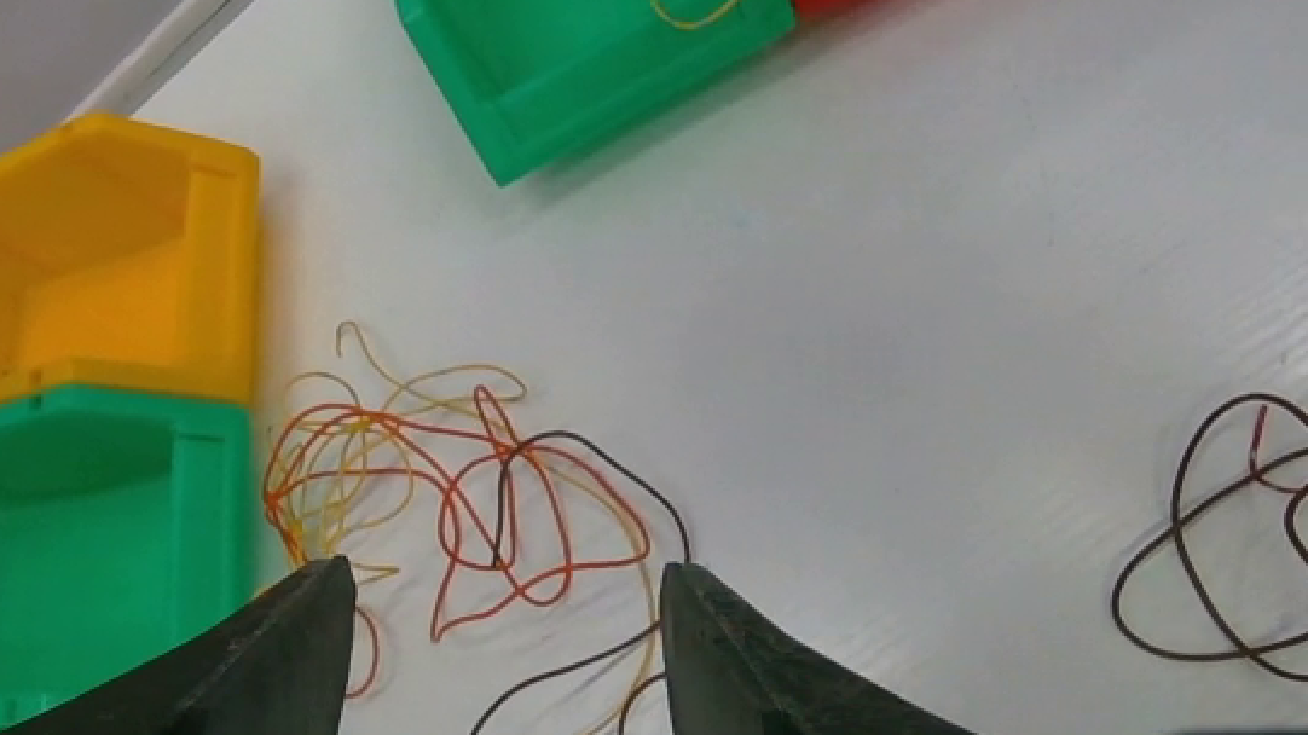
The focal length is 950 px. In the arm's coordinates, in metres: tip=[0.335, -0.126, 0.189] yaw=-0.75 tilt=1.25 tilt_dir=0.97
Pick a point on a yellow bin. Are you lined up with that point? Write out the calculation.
Yellow bin: at (54, 271)
Where the gripper would land if lowered straight down: (750, 689)
Error right in the picture ≈ -0.330 m
Error up in the picture ≈ 0.222 m
Picture right, in the arm's axes = (cos(yaw), sin(yaw)) = (cos(-0.75), sin(-0.75)) = (0.732, -0.682)
Picture up, in the arm's axes = (-sin(yaw), cos(yaw)) = (0.682, 0.732)
Move = error right · picture right + error up · picture up = -0.330 · (0.732, -0.682) + 0.222 · (0.682, 0.732) = (-0.090, 0.388) m
Target = tip + move = (0.335, -0.126) + (-0.090, 0.388) = (0.245, 0.262) m
Distance to move = √((-0.090)² + 0.388²) = 0.398 m
Lined up (within 0.02 m)? 0.398 ≥ 0.02, so no
